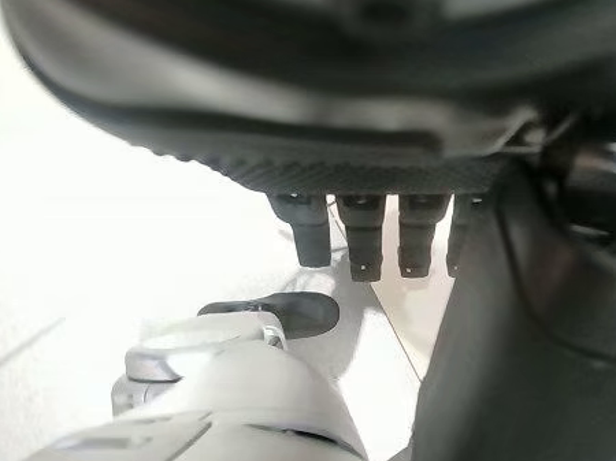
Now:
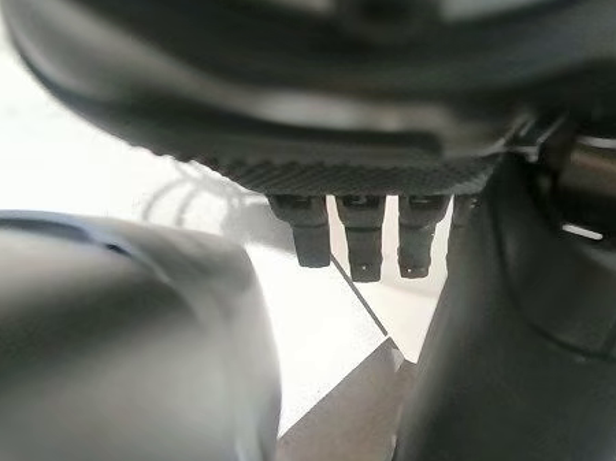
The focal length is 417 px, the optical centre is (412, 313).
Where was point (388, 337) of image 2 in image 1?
hidden
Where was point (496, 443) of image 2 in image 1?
on the gripper
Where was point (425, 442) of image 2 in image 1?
on the gripper
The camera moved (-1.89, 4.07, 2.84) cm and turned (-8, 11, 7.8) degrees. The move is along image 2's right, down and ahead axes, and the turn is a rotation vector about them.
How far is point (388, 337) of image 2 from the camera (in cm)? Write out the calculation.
In image 1: hidden, so can't triangulate
Depth ≈ 78.6 cm
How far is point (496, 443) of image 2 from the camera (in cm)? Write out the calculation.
In image 1: it moves with the camera, so can't triangulate
Depth ≈ 5.9 cm
